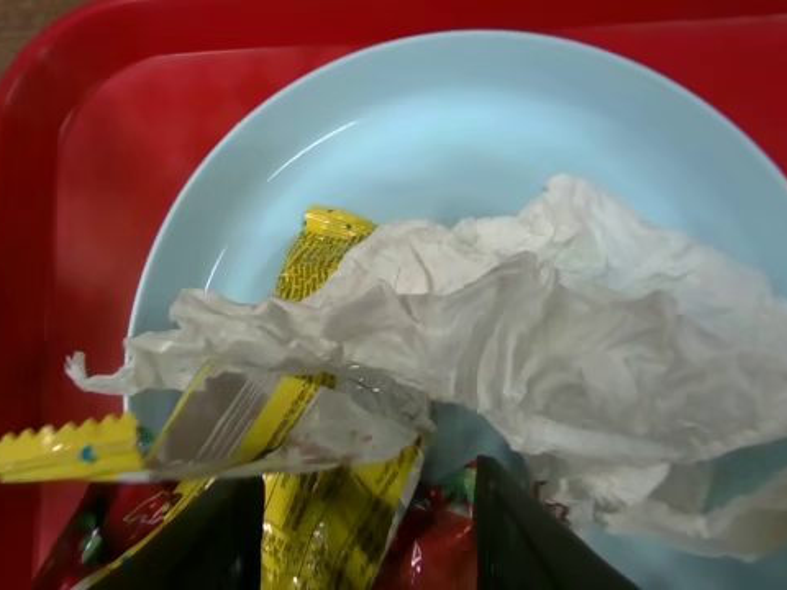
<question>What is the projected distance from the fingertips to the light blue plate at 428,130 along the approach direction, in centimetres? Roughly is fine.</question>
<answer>Around 10 centimetres to go.</answer>
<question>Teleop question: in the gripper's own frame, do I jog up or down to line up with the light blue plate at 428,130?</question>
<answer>It's up in the gripper's frame.</answer>
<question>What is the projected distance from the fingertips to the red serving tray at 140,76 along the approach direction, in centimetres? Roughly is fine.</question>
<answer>Around 12 centimetres to go.</answer>
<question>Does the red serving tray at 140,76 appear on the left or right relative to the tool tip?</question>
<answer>The answer is left.</answer>
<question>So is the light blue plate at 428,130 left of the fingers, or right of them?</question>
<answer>Confirmed: right.</answer>
